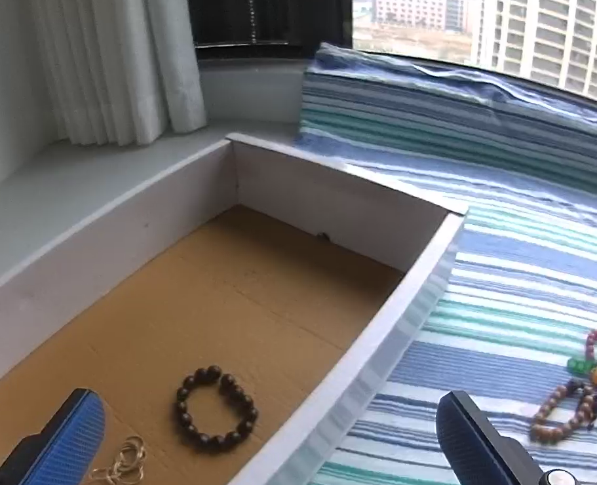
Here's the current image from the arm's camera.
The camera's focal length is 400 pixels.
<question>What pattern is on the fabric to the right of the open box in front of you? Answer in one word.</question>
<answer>Striped</answer>
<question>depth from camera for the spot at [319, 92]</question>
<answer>28.2 inches</answer>
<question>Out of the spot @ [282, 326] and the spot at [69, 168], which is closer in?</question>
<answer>The spot @ [282, 326]</answer>
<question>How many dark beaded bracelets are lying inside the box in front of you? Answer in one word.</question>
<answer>One</answer>
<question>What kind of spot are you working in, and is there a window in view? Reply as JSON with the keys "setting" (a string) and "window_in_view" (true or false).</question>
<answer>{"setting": "indoors", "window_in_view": true}</answer>
